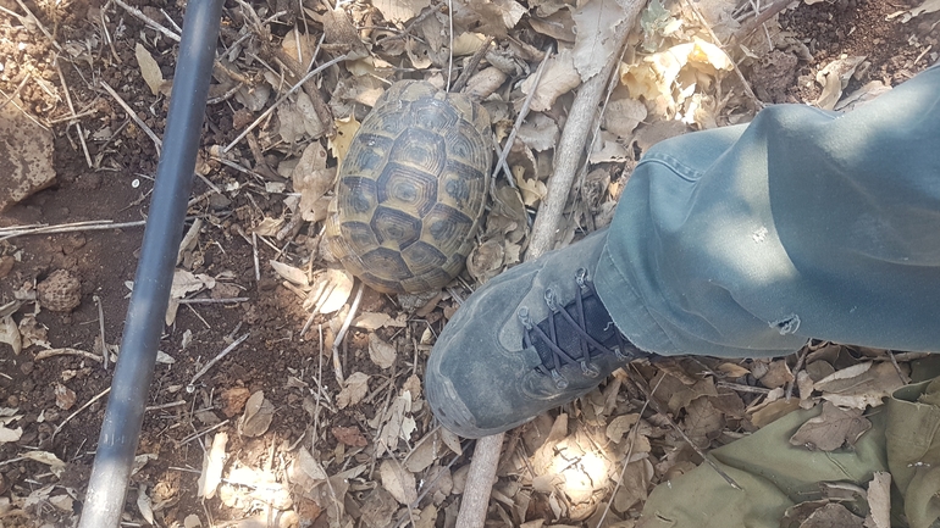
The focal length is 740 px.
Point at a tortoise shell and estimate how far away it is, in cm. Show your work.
Pixel: (412, 188)
Opposite edges: (380, 290), (441, 93)
Size in the image = √((441 − 380)² + (290 − 93)²) = 206 px
Actual size ≈ 17.4 cm
Depth = focal length × actual size ÷ size in the image = 740 × 17.4 ÷ 206 = 62.5 cm
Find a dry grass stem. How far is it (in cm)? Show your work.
Pixel: (282, 100)
Opposite edges: (222, 150), (344, 55)
Size in the image = √((344 − 222)² + (150 − 55)²) = 155 px
Actual size ≈ 13.9 cm
Depth = focal length × actual size ÷ size in the image = 740 × 13.9 ÷ 155 = 66.4 cm
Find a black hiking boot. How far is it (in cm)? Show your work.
Pixel: (525, 344)
Opposite edges: (435, 415), (606, 239)
Size in the image = √((606 − 435)² + (415 − 239)²) = 245 px
Actual size ≈ 18.1 cm
Depth = focal length × actual size ÷ size in the image = 740 × 18.1 ÷ 245 = 54.7 cm
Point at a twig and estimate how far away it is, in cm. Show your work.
Pixel: (629, 453)
Opposite edges: (601, 524), (661, 376)
Size in the image = √((661 − 601)² + (524 − 376)²) = 160 px
Actual size ≈ 13.2 cm
Depth = focal length × actual size ÷ size in the image = 740 × 13.2 ÷ 160 = 61.0 cm
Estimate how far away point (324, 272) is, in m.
0.666
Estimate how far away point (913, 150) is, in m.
0.308
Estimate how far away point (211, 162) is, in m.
0.662
